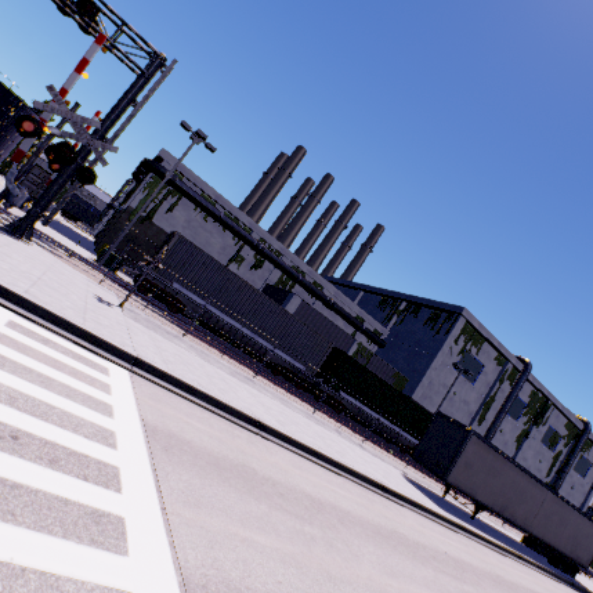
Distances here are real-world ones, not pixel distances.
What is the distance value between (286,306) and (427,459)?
2035cm

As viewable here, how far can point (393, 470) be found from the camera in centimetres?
2053

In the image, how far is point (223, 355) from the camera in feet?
74.1

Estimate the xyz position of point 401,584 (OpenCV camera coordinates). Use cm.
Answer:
(183, 497, 726)

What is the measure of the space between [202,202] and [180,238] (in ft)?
55.7

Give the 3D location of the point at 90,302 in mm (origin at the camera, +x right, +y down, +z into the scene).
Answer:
(-5979, 209, 13874)

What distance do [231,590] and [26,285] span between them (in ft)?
29.3

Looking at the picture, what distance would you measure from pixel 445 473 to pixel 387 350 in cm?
3150

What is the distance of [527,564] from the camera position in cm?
1945

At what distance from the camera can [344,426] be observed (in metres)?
26.5

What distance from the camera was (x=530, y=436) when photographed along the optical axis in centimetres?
5177

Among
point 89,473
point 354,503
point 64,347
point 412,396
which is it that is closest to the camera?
point 89,473

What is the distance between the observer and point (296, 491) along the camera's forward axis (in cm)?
883

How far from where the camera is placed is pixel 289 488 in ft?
28.6

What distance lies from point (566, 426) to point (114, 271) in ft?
188

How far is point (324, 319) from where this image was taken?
133ft

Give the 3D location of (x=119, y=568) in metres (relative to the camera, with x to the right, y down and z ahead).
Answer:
(-1.44, 2.27, 3.77)

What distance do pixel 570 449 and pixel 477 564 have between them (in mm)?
55278

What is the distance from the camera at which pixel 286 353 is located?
29.0 m

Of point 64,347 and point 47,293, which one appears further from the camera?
point 47,293

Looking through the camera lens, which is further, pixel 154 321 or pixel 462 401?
pixel 462 401

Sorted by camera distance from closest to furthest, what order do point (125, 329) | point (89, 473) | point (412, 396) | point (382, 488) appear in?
point (89, 473) → point (125, 329) → point (382, 488) → point (412, 396)

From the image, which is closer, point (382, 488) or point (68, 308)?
point (68, 308)
